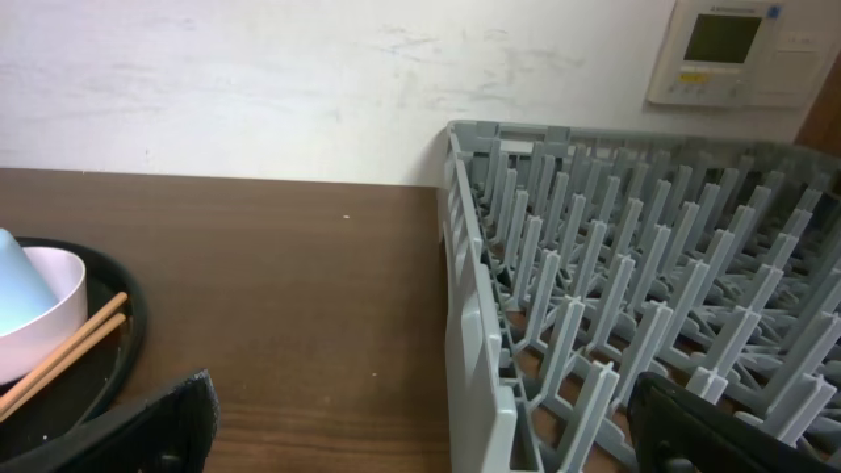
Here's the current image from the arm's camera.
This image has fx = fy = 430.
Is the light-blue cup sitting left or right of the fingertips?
Left.
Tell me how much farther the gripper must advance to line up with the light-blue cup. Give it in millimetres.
Approx. 174 mm.
